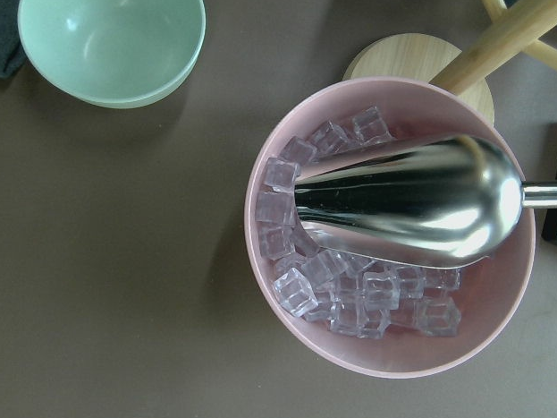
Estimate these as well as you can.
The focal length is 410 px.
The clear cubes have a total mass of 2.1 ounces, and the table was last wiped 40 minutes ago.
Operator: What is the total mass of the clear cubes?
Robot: The clear cubes have a total mass of 2.1 ounces.
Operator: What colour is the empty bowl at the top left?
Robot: Pale green.
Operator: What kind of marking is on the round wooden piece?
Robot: Wood grain lines.
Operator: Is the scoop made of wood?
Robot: No, it's shiny metal.
Operator: In terms of distance to the camera, which is greater: the surface at (19, 291) or the metal scoop near (410, 210)?
Robot: the surface at (19, 291)
Operator: Are the camera and the pink bowl near (383, 357) less than 460mm apart? (Y/N)
Robot: Y
Operator: Which sits closer to the camera, the surface at (380, 325) or the surface at (316, 19), in this frame?
Robot: the surface at (380, 325)
